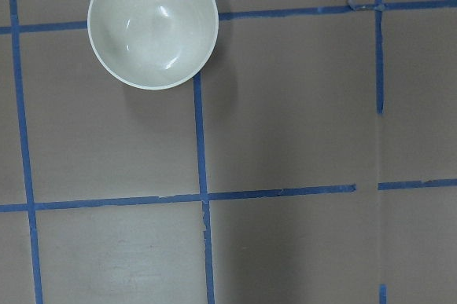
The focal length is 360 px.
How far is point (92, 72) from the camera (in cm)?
48.8
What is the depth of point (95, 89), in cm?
49.0
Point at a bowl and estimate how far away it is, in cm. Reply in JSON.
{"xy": [153, 43], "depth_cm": 47.6}
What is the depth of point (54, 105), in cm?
49.2
